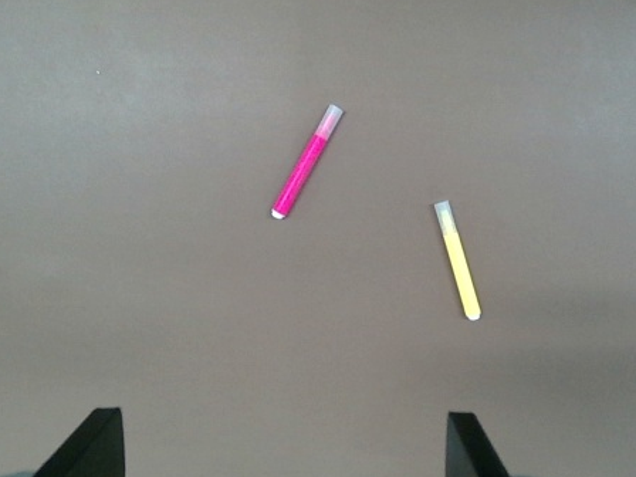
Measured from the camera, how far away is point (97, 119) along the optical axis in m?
0.596

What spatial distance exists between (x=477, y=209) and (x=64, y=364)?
1.625 feet

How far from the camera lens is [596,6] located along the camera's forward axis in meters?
0.545

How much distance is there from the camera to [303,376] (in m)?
0.618

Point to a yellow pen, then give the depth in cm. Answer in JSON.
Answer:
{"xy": [459, 259], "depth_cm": 57.7}

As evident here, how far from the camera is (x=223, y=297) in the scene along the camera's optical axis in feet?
2.008

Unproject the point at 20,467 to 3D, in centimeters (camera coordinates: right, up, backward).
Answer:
(-35.1, -27.1, -65.6)

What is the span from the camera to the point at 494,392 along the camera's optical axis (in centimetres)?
60.5

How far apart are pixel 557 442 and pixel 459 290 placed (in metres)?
0.205

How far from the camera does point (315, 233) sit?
59.6 centimetres

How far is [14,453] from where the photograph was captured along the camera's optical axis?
2.146 ft

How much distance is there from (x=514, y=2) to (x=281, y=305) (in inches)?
15.82

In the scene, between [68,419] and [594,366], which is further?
[68,419]

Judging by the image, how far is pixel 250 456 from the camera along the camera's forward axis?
2.082ft

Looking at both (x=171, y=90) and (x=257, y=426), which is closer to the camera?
(x=171, y=90)

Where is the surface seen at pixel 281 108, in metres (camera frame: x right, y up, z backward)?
(-0.038, 0.138, -0.581)

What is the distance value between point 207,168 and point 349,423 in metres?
0.325

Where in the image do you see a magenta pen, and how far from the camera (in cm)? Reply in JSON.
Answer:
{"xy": [305, 162], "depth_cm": 57.8}
